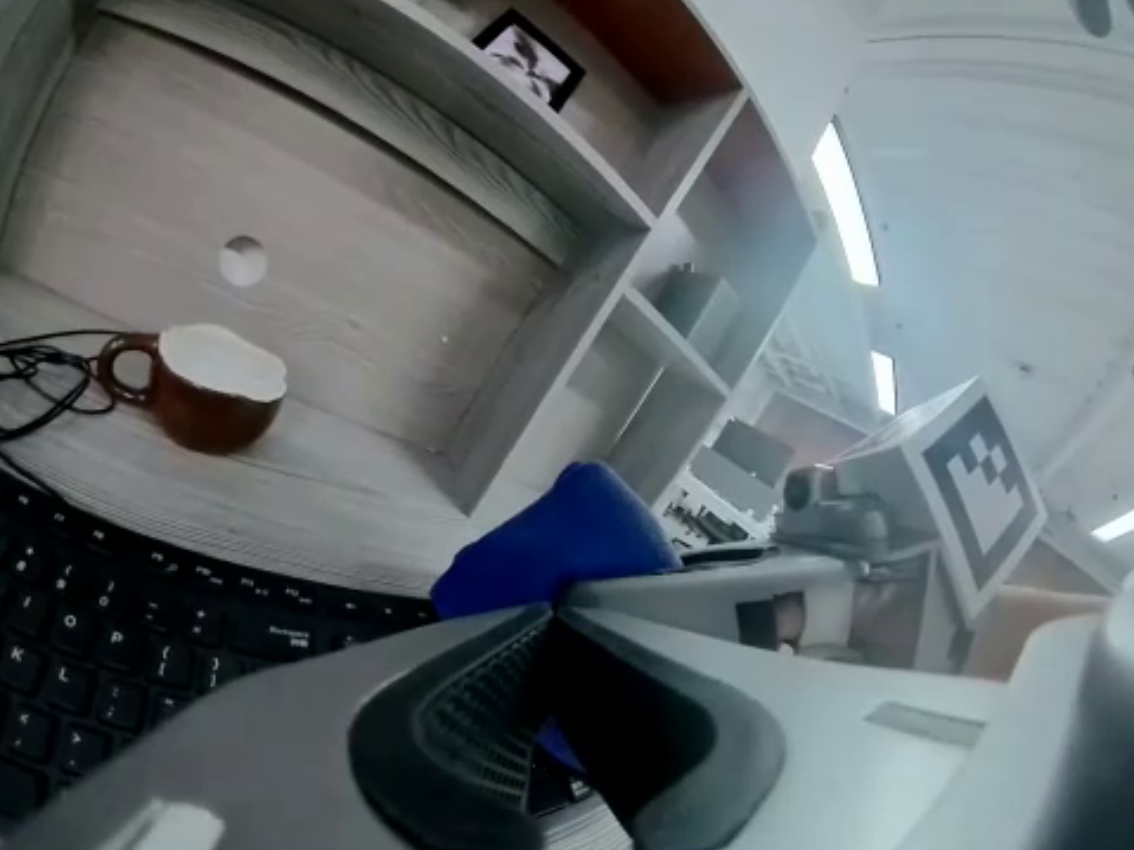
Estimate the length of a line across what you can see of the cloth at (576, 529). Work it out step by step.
True size ≈ 8.8 cm
Opposite edges: (453, 562), (650, 511)
Size in the image = √((650 − 453)² + (562 − 511)²) = 203 px
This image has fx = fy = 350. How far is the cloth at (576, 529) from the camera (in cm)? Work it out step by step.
Distance = focal length × true size / size in the image = 350 × 8.8 / 203 = 15.2 cm
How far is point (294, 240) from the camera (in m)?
0.281
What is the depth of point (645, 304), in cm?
33.2
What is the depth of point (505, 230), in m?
0.365
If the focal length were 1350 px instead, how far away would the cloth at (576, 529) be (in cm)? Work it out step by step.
Distance = focal length × true size / size in the image = 1350 × 8.8 / 203 = 58.5 cm
